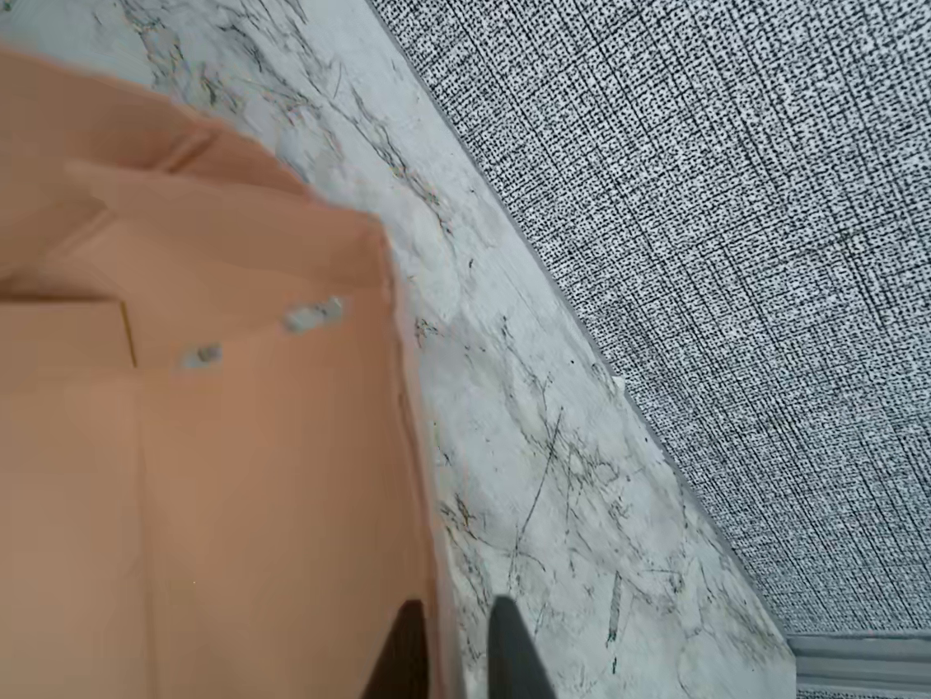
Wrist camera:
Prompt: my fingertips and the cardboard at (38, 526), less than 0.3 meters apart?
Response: yes

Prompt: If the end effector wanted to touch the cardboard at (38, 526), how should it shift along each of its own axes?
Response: 0.129 meters to the left / 0.038 meters down / 0.059 meters forward

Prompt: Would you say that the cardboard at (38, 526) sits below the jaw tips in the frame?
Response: no

